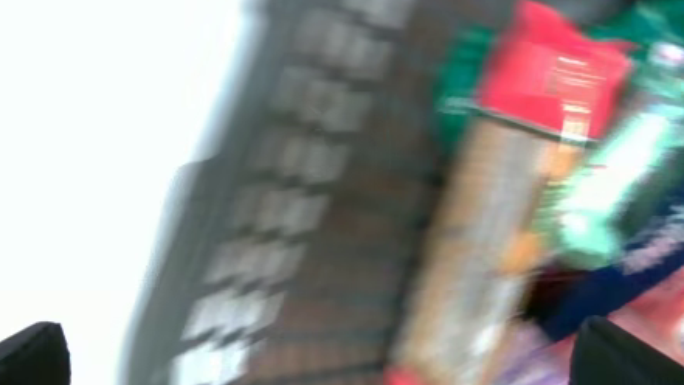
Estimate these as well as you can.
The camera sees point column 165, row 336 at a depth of 27.7 centimetres.
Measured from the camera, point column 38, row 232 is 30.9 centimetres away.
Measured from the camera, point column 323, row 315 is 36.2 centimetres away.
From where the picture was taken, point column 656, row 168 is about 28.0 centimetres away.
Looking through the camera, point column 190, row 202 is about 26.7 centimetres away.
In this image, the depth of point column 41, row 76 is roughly 29.2 centimetres.
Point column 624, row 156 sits 28.4 centimetres from the camera.
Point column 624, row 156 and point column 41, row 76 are 34.1 centimetres apart.
